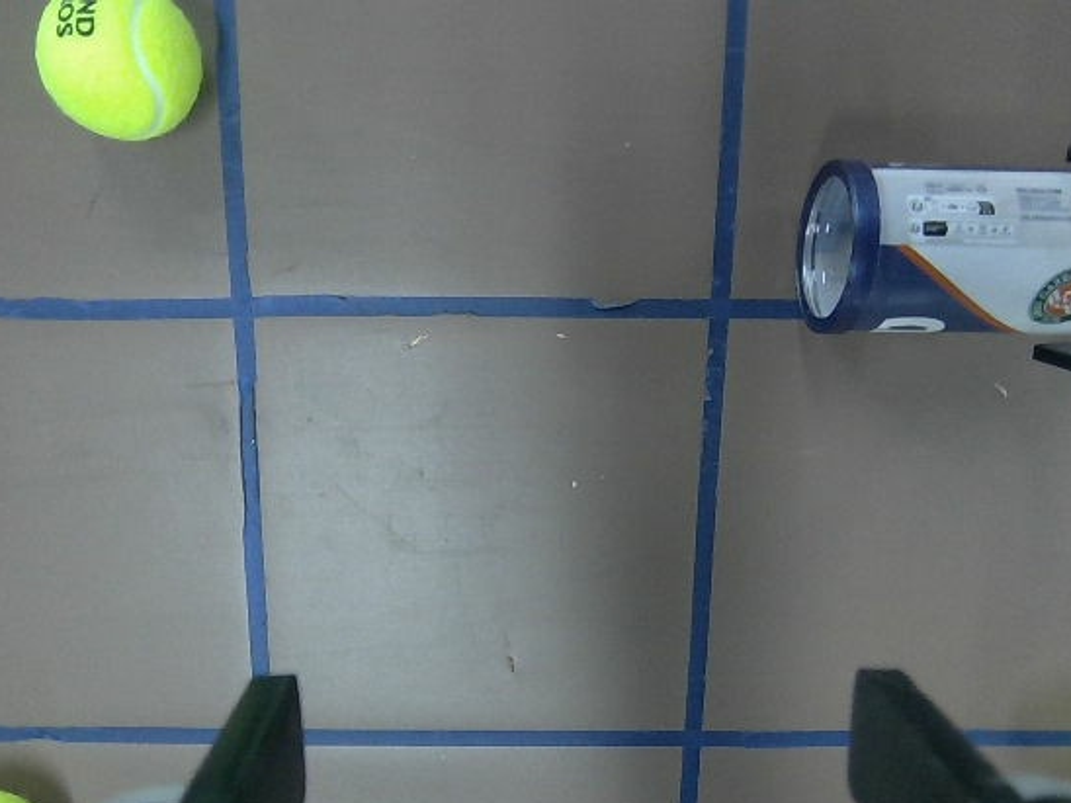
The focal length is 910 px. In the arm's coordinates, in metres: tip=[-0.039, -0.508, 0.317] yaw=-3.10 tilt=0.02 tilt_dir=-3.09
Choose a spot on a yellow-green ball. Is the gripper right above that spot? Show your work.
Yellow-green ball: pixel (118, 59)
Where the gripper would land: (533, 414)
Offset right in the image ~ -0.171 m
Offset up in the image ~ 0.162 m
Image right, in the arm's axes = (cos(yaw), sin(yaw)) = (cos(-3.10), sin(-3.10)) = (-0.999, -0.042)
Image up, in the arm's axes = (-sin(yaw), cos(yaw)) = (0.042, -0.999)
Move = offset right * image right + offset up * image up = -0.171 * (-0.999, -0.042) + 0.162 * (0.042, -0.999) = (0.178, -0.155) m
New position = tip + move = (-0.039, -0.508) + (0.178, -0.155) = (0.139, -0.663) m
Length of the move = sqrt(0.178**2 + (-0.155)**2) = 0.236 m
Lined up (within 0.02 m)? 0.236 >= 0.02, so no
